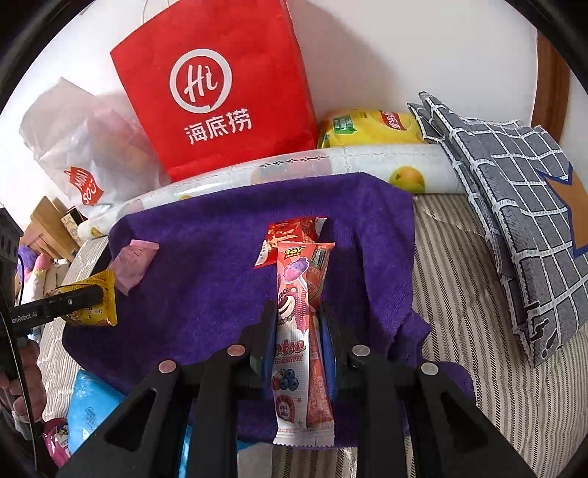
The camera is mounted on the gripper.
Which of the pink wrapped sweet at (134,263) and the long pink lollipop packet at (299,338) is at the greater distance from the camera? My answer is the pink wrapped sweet.
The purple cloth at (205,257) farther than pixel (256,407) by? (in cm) Something like 9.4 cm.
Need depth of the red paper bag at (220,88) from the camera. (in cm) Depth: 19.0 cm.
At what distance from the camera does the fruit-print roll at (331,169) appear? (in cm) About 20.8 cm from the camera.
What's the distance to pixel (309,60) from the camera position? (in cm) Somewhere near 23.9 cm.
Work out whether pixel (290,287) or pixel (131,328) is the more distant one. Pixel (131,328), I'd say.
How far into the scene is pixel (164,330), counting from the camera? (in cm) Maybe 16.5 cm.
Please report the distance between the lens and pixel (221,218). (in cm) I'd estimate 23.3 cm.
